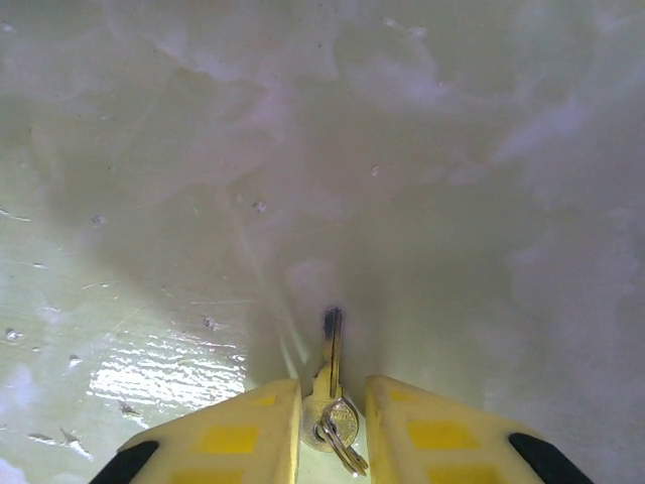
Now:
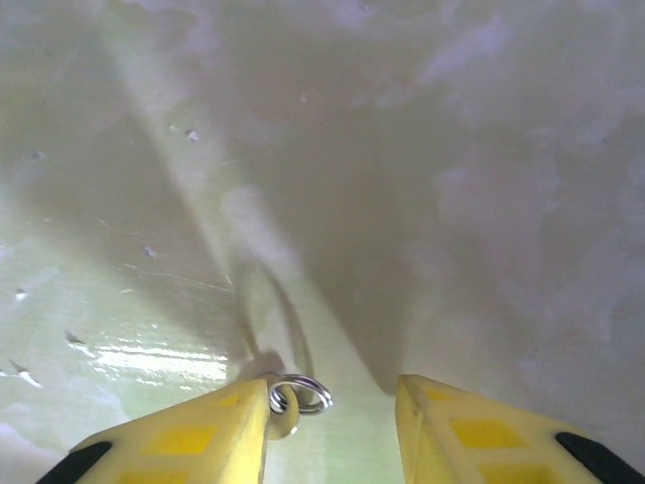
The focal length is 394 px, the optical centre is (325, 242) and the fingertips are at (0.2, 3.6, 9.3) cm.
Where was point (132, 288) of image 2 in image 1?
[191, 358]
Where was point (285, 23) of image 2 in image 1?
[358, 97]
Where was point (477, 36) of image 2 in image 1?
[553, 117]
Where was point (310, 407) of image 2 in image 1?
out of view
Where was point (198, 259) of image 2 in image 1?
[260, 332]
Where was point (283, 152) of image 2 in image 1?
[352, 227]
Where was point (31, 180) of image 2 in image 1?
[92, 245]
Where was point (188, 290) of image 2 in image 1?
[249, 363]
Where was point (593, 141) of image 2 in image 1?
out of view
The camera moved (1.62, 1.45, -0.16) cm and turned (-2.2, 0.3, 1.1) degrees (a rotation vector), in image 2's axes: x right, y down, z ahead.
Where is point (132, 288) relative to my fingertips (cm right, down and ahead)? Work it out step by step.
Match in image 1: (191, 358)
Lens distortion: small
With the camera's turn undone = (191, 358) rotated by (2.2, -0.3, -1.1) degrees = (192, 344)
Parallax in x = 192 - 132 = 60 px
Pixels from centre = 192 - 325 = -133 px
Depth = (focal length * move right - pixels from centre * move ahead) / parallax = (394 * 1.62 - (-133) * (-0.16)) / 60 = (638.28 - 21.28) / 60 = 617 / 60 = 10.3 cm
Right of the camera = (x - centre x) * depth / focal length = (132 - 325) * 10.3 / 394 = -5.0 cm
Down from the camera = (y - centre y) * depth / focal length = (288 - 242) * 10.3 / 394 = 1.2 cm
From the fingertips = (right, down, depth) - fingertips = (-5.0, 1.2, 10.3) - (0.2, 3.6, 9.3) = (-5.2, -2.4, 1.0) cm
Is that point where the fingertips would close? no
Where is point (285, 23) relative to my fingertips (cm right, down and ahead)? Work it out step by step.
Match in image 1: (358, 97)
Lens distortion: small
With the camera's turn undone = (358, 97) rotated by (2.2, -0.3, -1.1) degrees = (353, 79)
Parallax in x = 353 - 285 = 68 px
Pixels from centre = 353 - 325 = 28 px
Depth = (focal length * move right - pixels from centre * move ahead) / parallax = (394 * 1.62 - 28 * (-0.16)) / 68 = (638.28 - (-4.48)) / 68 = 642.76 / 68 = 9.5 cm
Right of the camera = (x - centre x) * depth / focal length = (285 - 325) * 9.5 / 394 = -1.0 cm
Down from the camera = (y - centre y) * depth / focal length = (23 - 242) * 9.5 / 394 = -5.3 cm
From the fingertips = (right, down, depth) - fingertips = (-1.0, -5.3, 9.5) - (0.2, 3.6, 9.3) = (-1.2, -8.9, 0.2) cm
Is that point where the fingertips would close? no
